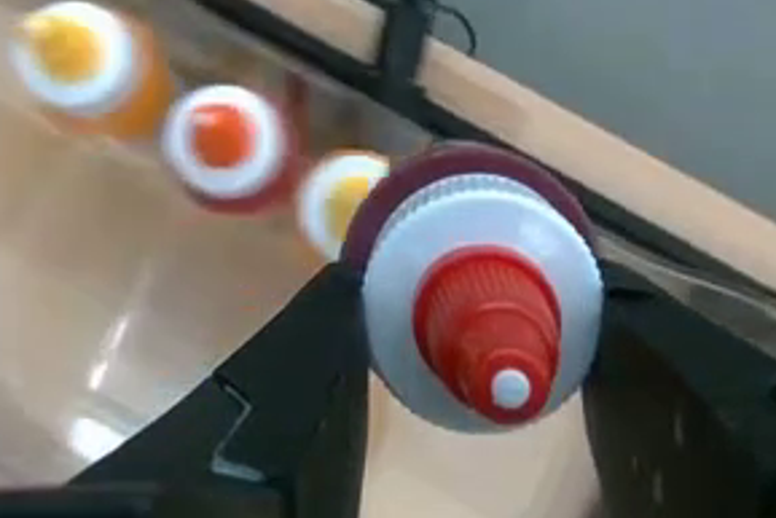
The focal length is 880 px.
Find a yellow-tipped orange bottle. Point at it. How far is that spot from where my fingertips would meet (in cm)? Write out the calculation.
Where the fingertips would meet: at (489, 312), depth: about 10.9 cm
Yellow-tipped orange bottle: at (92, 68), depth: about 21.1 cm
Forward = object depth - fingertip depth = 21.1 - 10.9 = 10.2 cm
Right of the fingertips: about -8.6 cm
Down from the fingertips: about -4.2 cm
Total distance = sqrt(forward^2 + right^2 + down^2) = sqrt(10.2^2 + (-8.6)^2 + (-4.2)^2) = 14.0 cm
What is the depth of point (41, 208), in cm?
30.4
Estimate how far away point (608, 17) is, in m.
1.227
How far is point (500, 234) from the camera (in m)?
0.093
